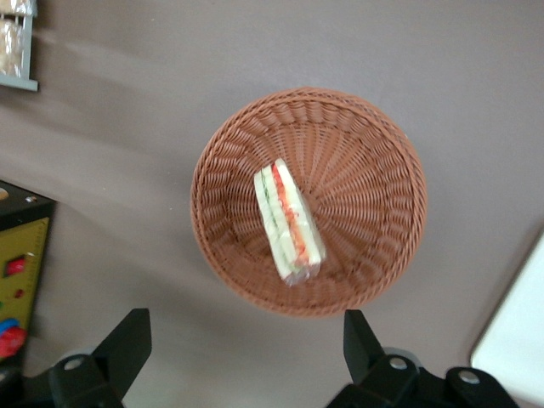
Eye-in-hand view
Which has the larger distance to the camera, the basket or the sandwich?
The basket is further.
0.2 m of clearance, enough for the basket? (Y/N)
N
Please report the distance between the lens and the tray. Use metres.
Approximately 0.478 m.
